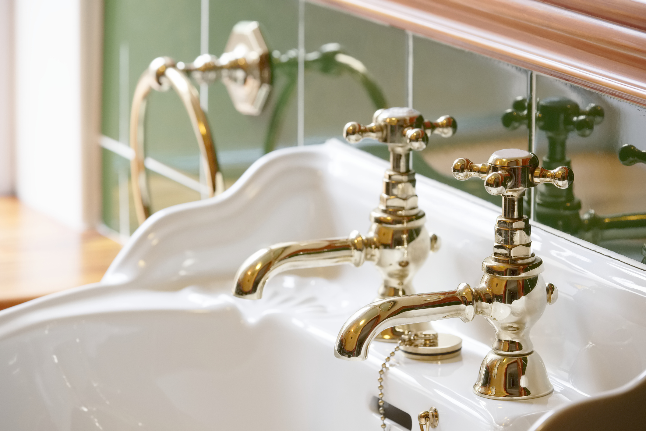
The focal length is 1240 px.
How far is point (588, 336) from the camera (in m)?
0.606
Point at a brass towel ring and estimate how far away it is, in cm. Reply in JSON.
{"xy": [205, 70], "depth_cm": 89.9}
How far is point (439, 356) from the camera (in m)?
0.632
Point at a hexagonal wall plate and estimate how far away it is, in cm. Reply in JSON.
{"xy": [251, 70], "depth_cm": 89.6}
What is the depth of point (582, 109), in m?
0.622
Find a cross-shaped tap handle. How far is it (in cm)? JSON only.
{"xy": [512, 172], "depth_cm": 56.6}
